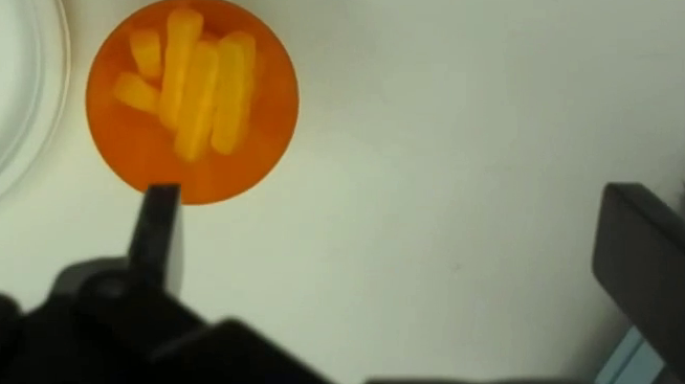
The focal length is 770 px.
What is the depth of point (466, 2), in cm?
36.2
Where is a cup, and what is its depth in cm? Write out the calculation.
Position in the image: (131, 139)
Edge pixels: (90, 70), (295, 126)
Apparent size = √((295 − 90)² + (126 − 70)²) = 213 px
True size ≈ 8.4 cm
Depth = focal length × true size / apparent size = 770 × 8.4 / 213 = 30.4 cm
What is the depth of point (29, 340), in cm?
11.1
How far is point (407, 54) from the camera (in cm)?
36.6
